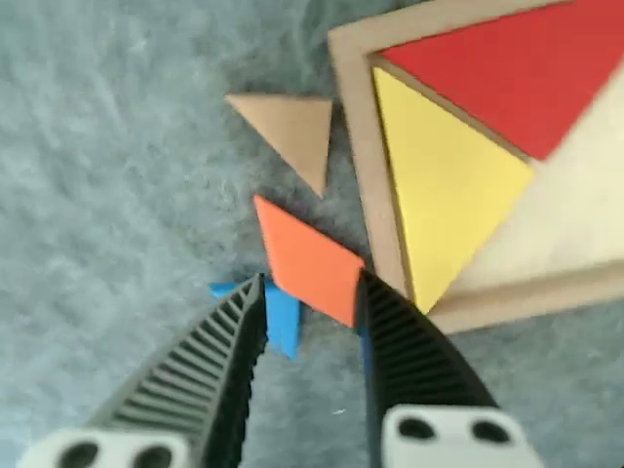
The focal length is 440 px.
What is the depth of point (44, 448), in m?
0.069
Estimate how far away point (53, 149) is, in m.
0.145
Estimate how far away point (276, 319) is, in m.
0.168
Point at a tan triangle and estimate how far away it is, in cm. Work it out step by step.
Location: (292, 132)
Edge pixels: (272, 147), (323, 97)
Span in pixels = sqrt((323 - 272)^2 + (147 - 97)^2) = 71 px
Real span ≈ 2.2 cm
Distance from the camera = focal length * real span / span in pixels = 440 * 2.2 / 71 = 13.6 cm
